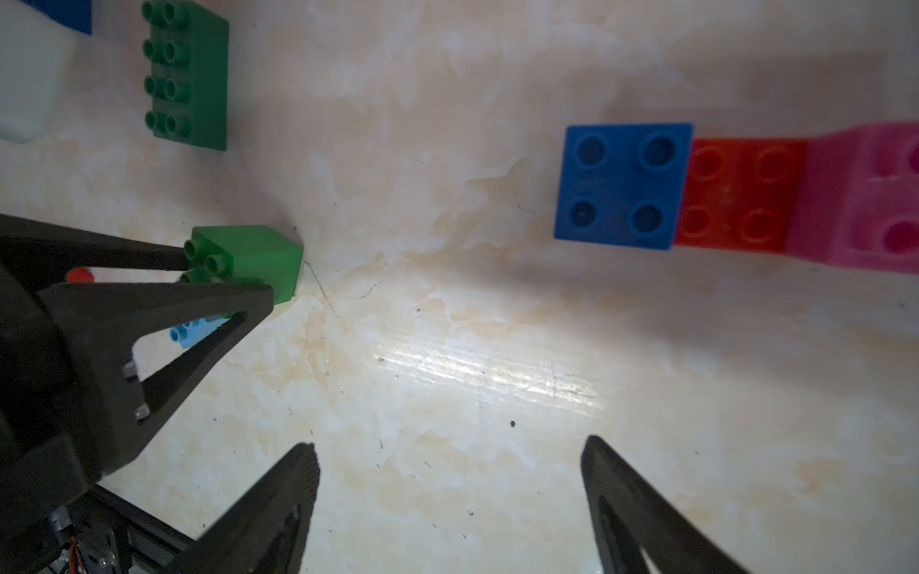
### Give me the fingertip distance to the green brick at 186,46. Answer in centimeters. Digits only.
22.3

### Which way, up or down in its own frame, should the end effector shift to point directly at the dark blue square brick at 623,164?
up

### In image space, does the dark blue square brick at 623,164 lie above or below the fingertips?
Above.

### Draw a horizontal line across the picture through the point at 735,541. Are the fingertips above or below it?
Above.

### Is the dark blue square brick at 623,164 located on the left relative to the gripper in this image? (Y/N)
N.

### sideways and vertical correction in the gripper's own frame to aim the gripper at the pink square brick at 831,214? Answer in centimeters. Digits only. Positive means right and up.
+9.5, +6.5

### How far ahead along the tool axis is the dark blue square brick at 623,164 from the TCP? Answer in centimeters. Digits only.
3.2

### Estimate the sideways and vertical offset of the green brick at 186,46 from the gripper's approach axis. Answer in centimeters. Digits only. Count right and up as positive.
-13.7, +11.4

